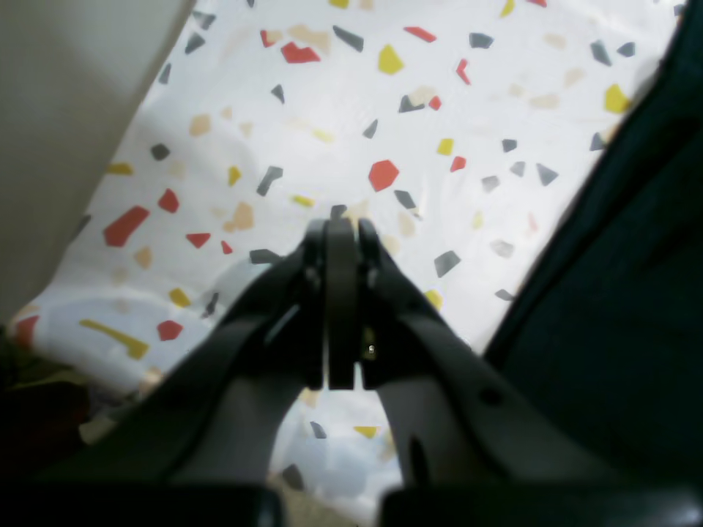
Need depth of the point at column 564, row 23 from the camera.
~18.2 cm.

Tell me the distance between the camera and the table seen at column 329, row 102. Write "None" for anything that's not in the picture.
~18.0 cm.

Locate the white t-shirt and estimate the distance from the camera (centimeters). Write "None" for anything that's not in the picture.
None

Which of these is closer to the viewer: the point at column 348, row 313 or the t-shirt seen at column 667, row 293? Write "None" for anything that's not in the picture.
The point at column 348, row 313.

